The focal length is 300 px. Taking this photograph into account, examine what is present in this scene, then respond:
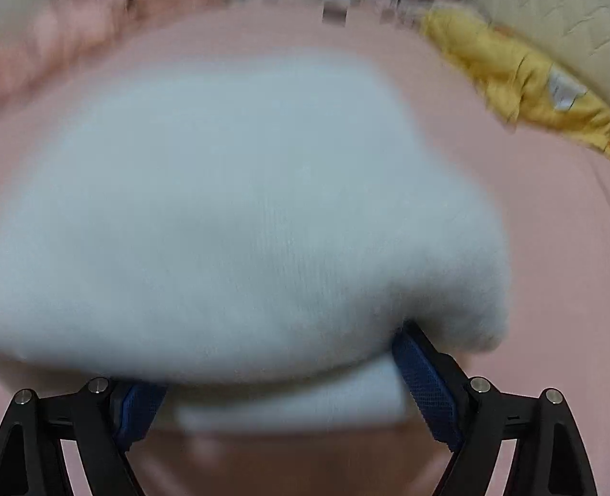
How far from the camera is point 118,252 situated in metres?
0.072

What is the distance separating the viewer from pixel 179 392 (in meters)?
0.101

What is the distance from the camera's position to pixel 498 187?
0.719 feet

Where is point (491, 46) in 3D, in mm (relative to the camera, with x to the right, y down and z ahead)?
(350, -362, 362)

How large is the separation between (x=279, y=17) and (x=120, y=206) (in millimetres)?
854

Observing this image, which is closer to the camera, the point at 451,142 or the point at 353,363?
the point at 353,363

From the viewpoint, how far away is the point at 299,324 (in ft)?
0.261

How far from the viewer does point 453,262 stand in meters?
0.085

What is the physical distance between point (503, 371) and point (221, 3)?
1.350 meters

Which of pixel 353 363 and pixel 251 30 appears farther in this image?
pixel 251 30

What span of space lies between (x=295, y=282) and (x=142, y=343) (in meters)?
0.045

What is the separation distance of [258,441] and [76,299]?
0.088 metres

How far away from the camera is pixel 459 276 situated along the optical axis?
85 mm

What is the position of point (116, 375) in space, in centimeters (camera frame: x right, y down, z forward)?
(-5.5, 3.8, 6.8)

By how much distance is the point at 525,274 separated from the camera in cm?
16.1

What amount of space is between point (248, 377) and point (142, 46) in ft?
2.342

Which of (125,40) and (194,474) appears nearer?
(194,474)

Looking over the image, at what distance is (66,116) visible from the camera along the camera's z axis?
0.269m

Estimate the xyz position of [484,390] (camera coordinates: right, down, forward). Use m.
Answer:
(0.053, 0.041, 0.067)

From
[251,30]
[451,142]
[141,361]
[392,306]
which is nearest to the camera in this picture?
[141,361]

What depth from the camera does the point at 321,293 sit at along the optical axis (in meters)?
0.081

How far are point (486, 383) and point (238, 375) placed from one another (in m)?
0.075

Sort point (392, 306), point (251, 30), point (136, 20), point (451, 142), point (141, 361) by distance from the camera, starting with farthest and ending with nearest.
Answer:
point (136, 20)
point (251, 30)
point (451, 142)
point (392, 306)
point (141, 361)
